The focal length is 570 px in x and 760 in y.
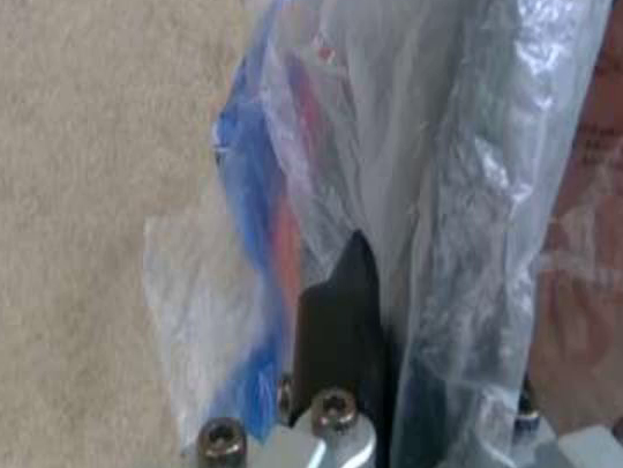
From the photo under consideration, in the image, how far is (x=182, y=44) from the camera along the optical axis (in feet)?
1.35

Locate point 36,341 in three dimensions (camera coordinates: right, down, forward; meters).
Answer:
(-0.186, 0.055, 0.385)

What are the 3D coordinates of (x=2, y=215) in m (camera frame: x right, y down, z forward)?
(-0.203, -0.009, 0.379)

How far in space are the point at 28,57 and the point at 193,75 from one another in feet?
0.35

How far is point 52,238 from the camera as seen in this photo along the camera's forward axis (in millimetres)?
388

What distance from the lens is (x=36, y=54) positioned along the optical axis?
1.261 ft

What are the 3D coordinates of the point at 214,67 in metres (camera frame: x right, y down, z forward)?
(-0.070, -0.090, 0.418)

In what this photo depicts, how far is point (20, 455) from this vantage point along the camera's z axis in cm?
38.2

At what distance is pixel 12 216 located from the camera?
1.249ft

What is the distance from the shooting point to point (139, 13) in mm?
403

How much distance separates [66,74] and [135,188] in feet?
0.23

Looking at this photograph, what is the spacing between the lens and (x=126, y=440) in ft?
1.32

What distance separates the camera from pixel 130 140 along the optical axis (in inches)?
15.83

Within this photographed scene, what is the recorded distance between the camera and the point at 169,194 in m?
0.41

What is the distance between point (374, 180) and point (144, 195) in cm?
31.7
